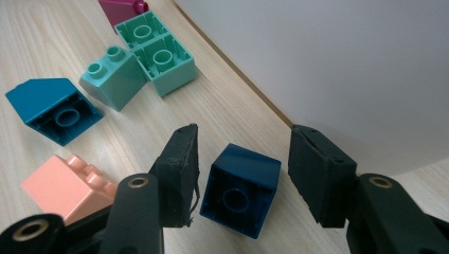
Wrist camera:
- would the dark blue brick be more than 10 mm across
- Yes
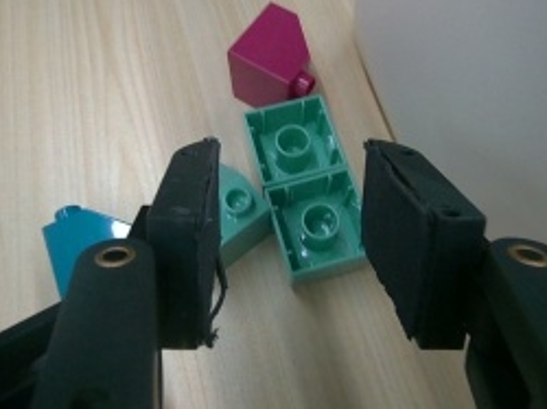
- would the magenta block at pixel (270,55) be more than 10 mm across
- Yes
